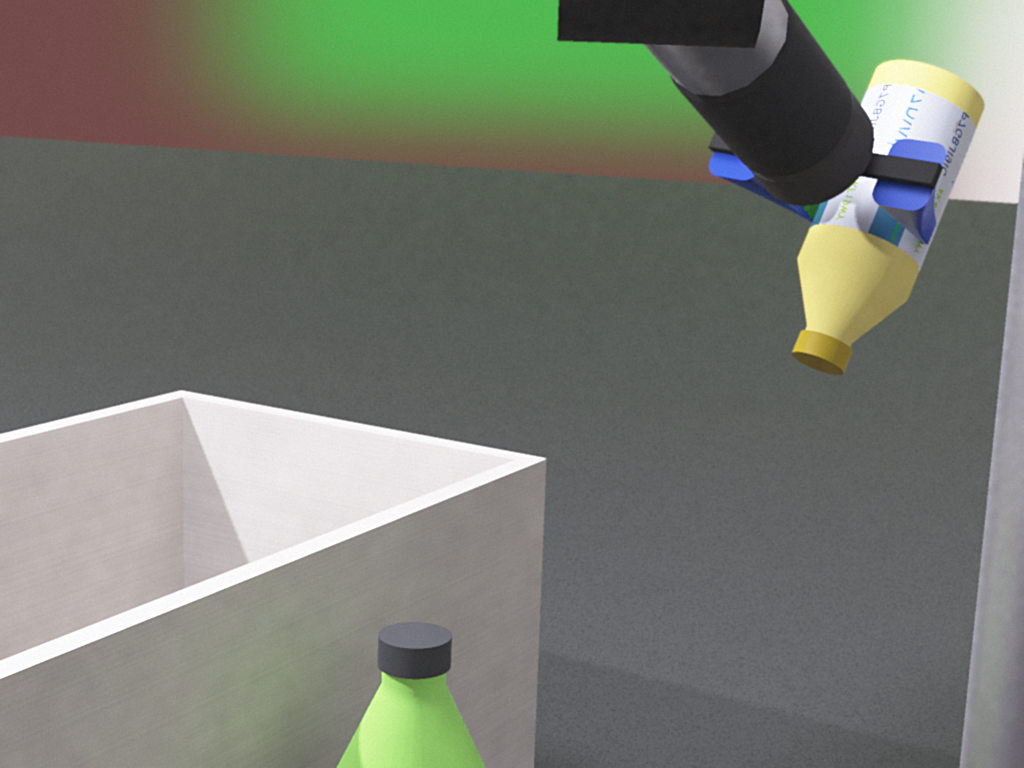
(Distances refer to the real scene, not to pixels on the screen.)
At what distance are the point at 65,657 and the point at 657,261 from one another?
2.753 metres

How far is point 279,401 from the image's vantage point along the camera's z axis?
197.5cm

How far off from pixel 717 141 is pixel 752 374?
4.467 ft

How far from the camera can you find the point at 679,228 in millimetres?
3860

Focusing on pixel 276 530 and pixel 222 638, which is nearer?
pixel 222 638

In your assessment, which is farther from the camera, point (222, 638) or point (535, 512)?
point (535, 512)

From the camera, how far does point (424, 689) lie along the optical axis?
664mm

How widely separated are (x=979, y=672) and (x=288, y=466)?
1.680 feet

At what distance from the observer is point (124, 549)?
980mm

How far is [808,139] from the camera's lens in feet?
2.594

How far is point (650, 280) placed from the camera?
119.63 inches

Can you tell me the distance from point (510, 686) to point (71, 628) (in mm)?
260

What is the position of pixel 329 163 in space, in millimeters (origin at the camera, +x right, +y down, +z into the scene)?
(-581, -702, 5271)

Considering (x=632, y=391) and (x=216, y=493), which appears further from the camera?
(x=632, y=391)

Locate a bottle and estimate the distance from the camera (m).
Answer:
(865, 239), 0.884 m

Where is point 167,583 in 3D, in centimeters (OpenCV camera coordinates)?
(-21.1, 12.2, 101.7)

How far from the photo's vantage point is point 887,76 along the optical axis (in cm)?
91.3

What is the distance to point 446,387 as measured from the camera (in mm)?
2083
